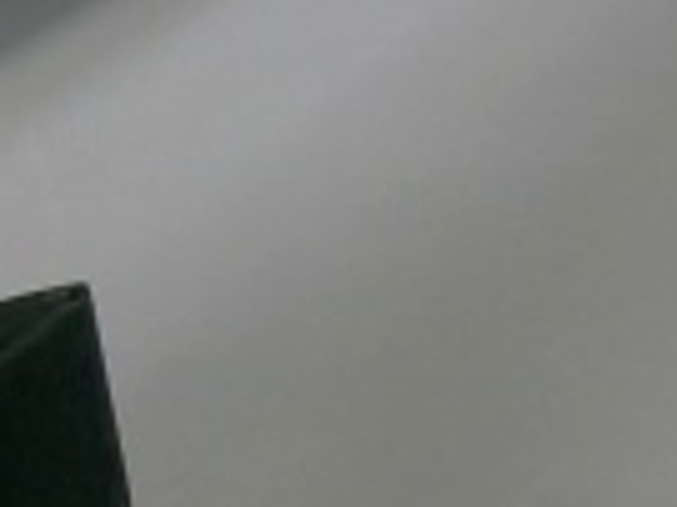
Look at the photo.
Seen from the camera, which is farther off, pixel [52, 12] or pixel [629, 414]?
Pixel [52, 12], it's more distant.
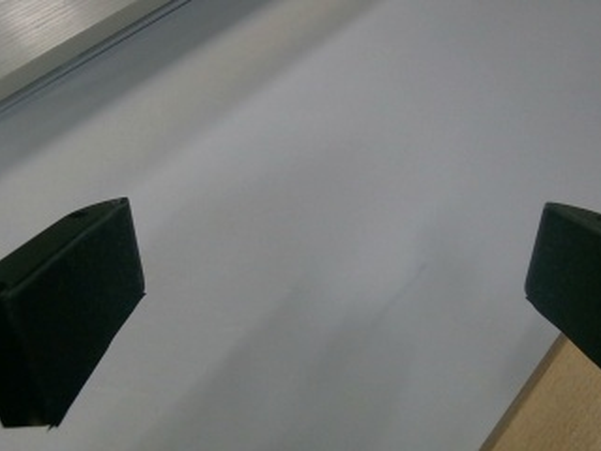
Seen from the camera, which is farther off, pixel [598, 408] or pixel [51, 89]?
Pixel [51, 89], it's more distant.
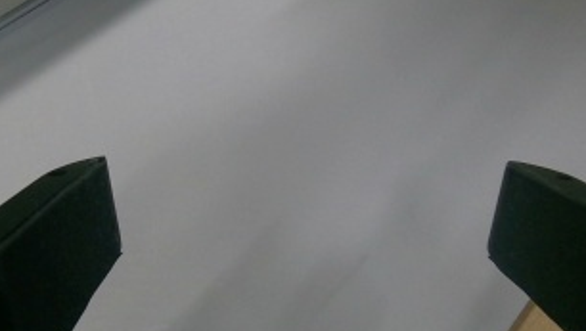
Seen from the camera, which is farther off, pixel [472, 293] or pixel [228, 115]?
Pixel [228, 115], it's more distant.
